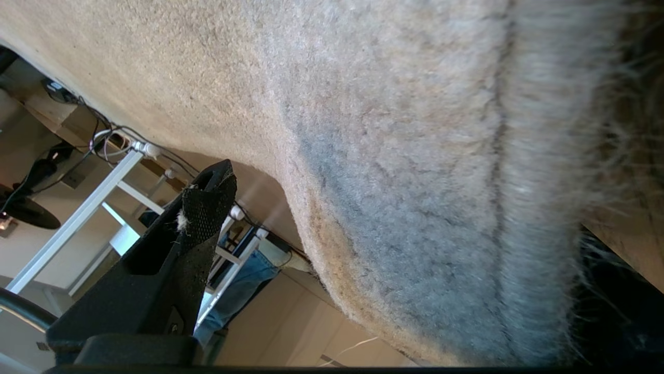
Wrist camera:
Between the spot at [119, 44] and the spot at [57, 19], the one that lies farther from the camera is the spot at [57, 19].
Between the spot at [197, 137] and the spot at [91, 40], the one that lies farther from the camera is the spot at [197, 137].
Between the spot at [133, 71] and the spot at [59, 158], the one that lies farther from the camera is the spot at [59, 158].
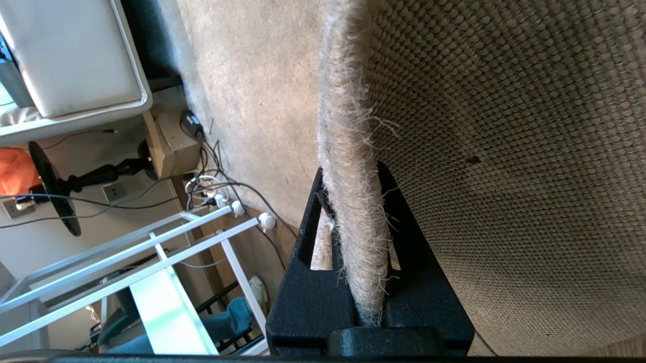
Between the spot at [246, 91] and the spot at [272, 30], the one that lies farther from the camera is the spot at [246, 91].
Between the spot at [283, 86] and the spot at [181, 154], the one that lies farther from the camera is the spot at [181, 154].
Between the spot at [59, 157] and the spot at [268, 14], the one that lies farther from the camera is the spot at [59, 157].
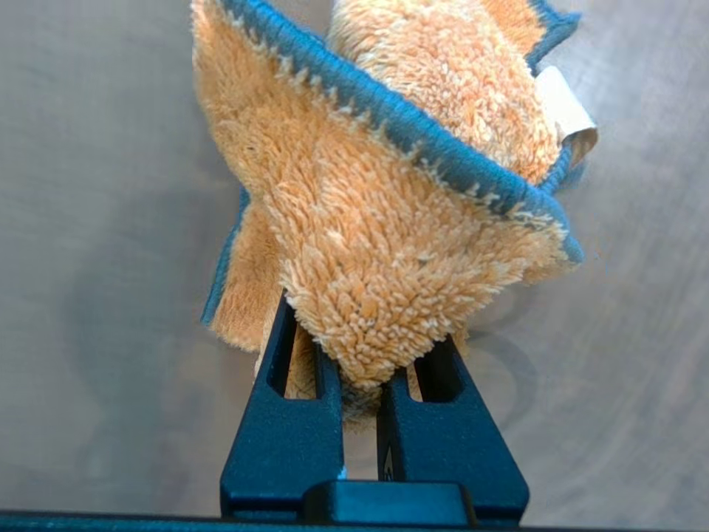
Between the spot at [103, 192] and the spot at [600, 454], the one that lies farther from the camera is the spot at [600, 454].
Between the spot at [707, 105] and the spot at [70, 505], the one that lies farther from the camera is the spot at [70, 505].
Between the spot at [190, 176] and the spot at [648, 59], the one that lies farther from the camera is the spot at [190, 176].
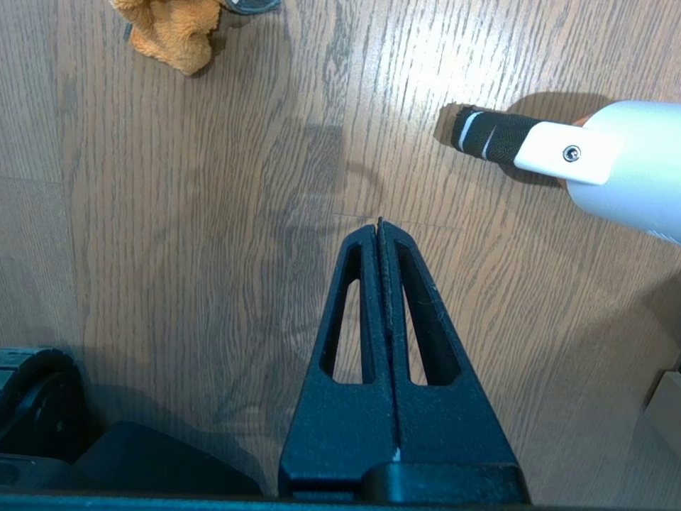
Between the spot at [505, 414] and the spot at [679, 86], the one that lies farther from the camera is the spot at [505, 414].
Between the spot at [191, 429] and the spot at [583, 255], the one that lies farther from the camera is the spot at [191, 429].
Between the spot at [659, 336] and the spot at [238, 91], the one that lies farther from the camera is the spot at [659, 336].
